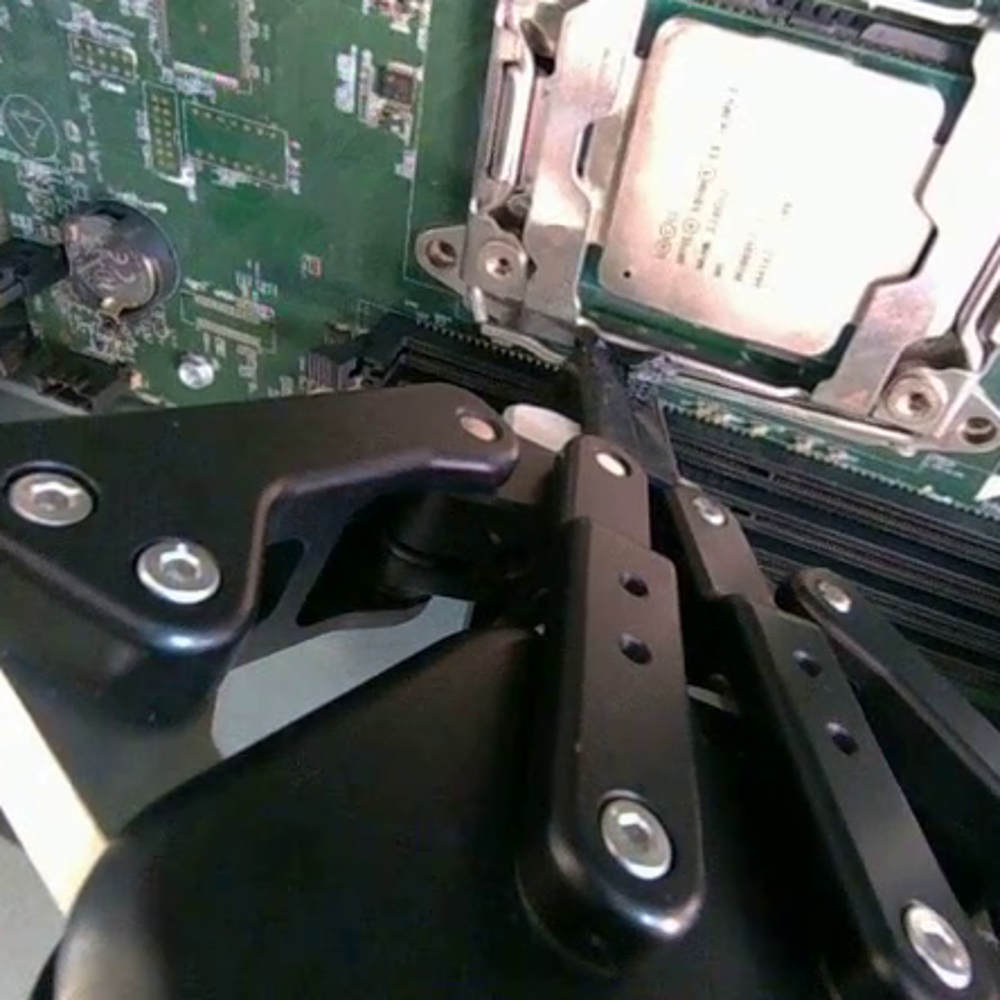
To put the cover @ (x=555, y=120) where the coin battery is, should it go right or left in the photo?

left

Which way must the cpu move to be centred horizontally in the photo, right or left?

left

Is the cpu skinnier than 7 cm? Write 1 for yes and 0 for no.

1

